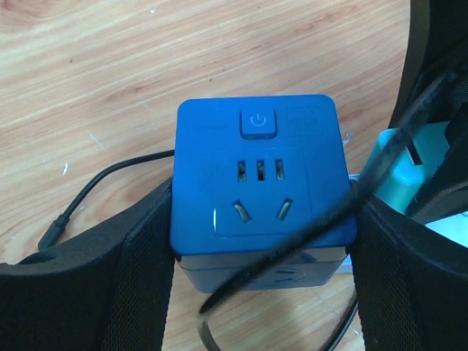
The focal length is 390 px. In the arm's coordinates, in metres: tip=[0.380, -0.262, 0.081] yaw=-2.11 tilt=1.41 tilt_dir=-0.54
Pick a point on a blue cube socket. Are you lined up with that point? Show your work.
Blue cube socket: at (261, 168)
Spot straight below the gripper: (267, 186)
Offset right in the image ≈ -0.003 m
Offset up in the image ≈ -0.002 m
Image right, in the arm's axes = (cos(yaw), sin(yaw)) = (cos(-2.11), sin(-2.11)) = (-0.513, -0.858)
Image up, in the arm's axes = (-sin(yaw), cos(yaw)) = (0.858, -0.513)
Move = offset right × image right + offset up × image up = -0.003 × (-0.513, -0.858) + (-0.002) × (0.858, -0.513) = (0.000, 0.004) m
Target = tip + move = (0.380, -0.262) + (0.000, 0.004) = (0.380, -0.258) m
Distance to move = √(0.000² + 0.004²) = 0.004 m
Lined up (within 0.02 m)? 0.004 < 0.02, so yes
